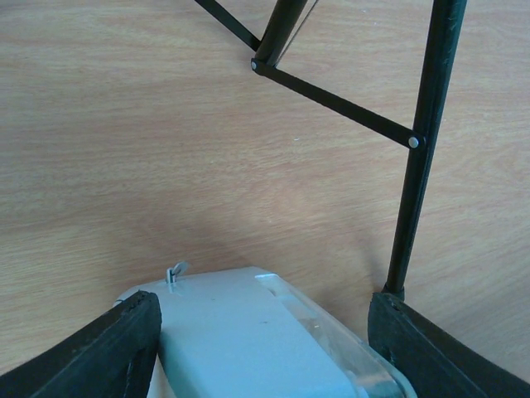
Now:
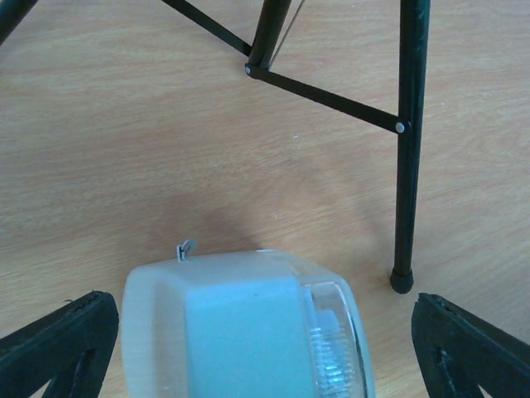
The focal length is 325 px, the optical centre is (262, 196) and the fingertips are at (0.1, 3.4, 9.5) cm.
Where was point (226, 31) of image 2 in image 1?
[236, 21]
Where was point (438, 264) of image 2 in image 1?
[428, 282]
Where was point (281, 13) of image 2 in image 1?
[297, 9]
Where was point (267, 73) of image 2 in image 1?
[275, 70]
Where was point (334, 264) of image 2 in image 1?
[326, 275]
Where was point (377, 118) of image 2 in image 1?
[390, 129]
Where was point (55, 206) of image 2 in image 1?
[35, 191]
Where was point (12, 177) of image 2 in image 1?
out of view
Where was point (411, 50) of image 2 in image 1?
[437, 62]
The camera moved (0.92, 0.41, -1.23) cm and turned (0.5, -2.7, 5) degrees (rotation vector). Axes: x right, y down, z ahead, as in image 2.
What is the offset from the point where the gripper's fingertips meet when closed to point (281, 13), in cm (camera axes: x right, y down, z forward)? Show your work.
In image 1: (297, 9)
Lens distortion: small
With the camera's turn undone = (297, 9) rotated by (-0.5, 2.7, -5) degrees = (296, 9)
Parallax in x = 296 - 281 = 15 px
Pixels from centre = 296 - 262 = 34 px
Depth = (focal length × move right - pixels from centre × move ahead) / parallax = (325 × 0.92 - 34 × (-1.23)) / 15 = (299 - (-41.82)) / 15 = 340.82 / 15 = 22.7 cm
Right of the camera = (x - centre x) × depth / focal length = (281 - 262) × 22.7 / 325 = 1.3 cm
Down from the camera = (y - centre y) × depth / focal length = (13 - 196) × 22.7 / 325 = -12.8 cm
Offset = (right, down, depth) - fingertips = (1.3, -12.8, 22.7) - (0.1, 3.4, 9.5) = (1.2, -16.2, 13.2) cm
Between the fingers? no
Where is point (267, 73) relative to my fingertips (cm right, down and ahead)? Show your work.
In image 1: (275, 70)
Lens distortion: small
With the camera's turn undone = (275, 70) rotated by (-0.5, 2.7, -5) degrees = (279, 72)
Parallax in x = 279 - 267 = 12 px
Pixels from centre = 279 - 262 = 17 px
Depth = (focal length × move right - pixels from centre × move ahead) / parallax = (325 × 0.92 - 17 × (-1.23)) / 12 = (299 - (-20.91)) / 12 = 319.91 / 12 = 26.7 cm
Right of the camera = (x - centre x) × depth / focal length = (267 - 262) × 26.7 / 325 = 0.4 cm
Down from the camera = (y - centre y) × depth / focal length = (73 - 196) × 26.7 / 325 = -10.1 cm
Offset = (right, down, depth) - fingertips = (0.4, -10.1, 26.7) - (0.1, 3.4, 9.5) = (0.3, -13.5, 17.2) cm
Between the fingers? no
